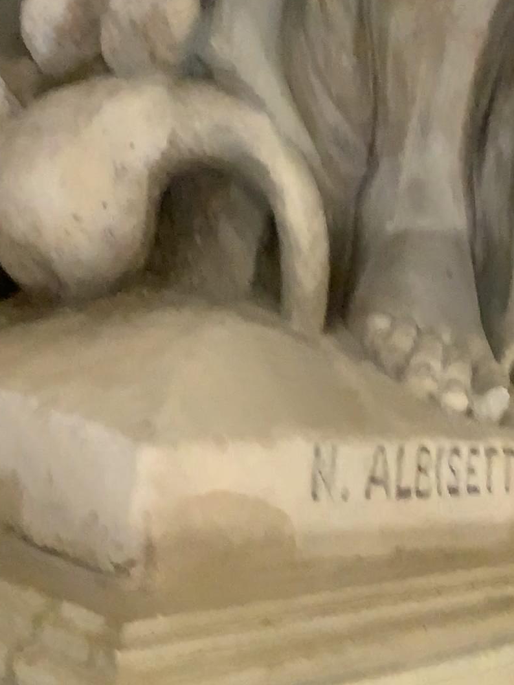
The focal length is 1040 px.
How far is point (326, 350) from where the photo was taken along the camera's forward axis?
4.36 feet

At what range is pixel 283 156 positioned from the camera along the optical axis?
134 centimetres

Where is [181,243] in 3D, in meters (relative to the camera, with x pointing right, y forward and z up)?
(-0.11, 1.49, 0.14)

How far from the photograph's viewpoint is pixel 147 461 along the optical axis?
92 cm

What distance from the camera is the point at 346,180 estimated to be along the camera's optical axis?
1569 mm

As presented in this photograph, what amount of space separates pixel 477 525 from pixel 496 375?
0.21 metres

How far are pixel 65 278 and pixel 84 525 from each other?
477mm

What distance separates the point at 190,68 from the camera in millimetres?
1379

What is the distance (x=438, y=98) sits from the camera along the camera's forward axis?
1383 mm

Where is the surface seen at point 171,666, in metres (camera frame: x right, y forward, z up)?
(-0.07, 0.83, -0.25)

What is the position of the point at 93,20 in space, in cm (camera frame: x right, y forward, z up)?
(-21, 136, 42)

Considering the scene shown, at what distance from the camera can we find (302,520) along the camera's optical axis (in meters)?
1.05

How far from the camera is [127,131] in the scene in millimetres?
1329

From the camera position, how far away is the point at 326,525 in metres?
1.08
